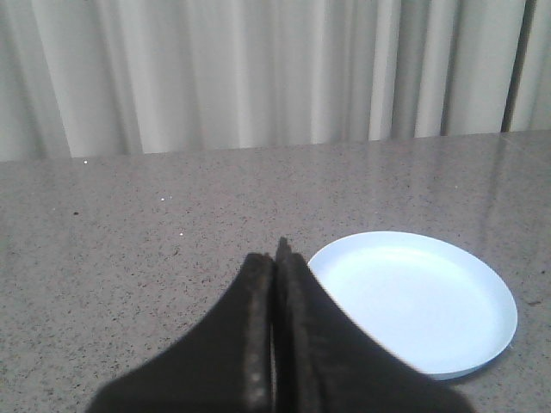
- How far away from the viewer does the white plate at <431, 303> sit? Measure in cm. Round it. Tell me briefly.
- Close to 40cm.
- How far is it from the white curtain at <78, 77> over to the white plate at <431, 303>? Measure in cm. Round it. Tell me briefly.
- It's about 64cm.
